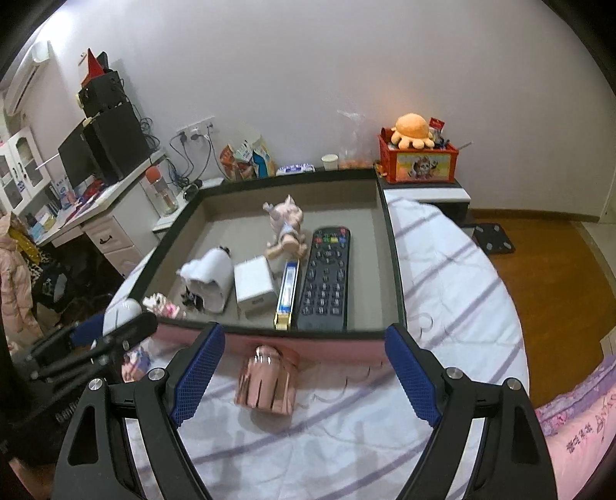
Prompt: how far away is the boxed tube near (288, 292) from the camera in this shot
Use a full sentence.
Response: From where the picture was taken, the boxed tube near (288, 292) is about 8.9 in away.

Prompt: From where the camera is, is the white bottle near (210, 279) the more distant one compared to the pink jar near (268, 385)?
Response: Yep.

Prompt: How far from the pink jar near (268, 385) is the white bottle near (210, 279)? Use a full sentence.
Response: The white bottle near (210, 279) and the pink jar near (268, 385) sit about 4.5 in from each other.

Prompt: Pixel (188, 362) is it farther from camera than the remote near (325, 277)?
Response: Nope.

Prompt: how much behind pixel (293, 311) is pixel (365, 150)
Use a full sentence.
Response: Along the optical axis, pixel (365, 150) is offset behind pixel (293, 311) by 29.9 in.

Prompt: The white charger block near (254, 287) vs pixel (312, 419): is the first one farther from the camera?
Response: Yep.

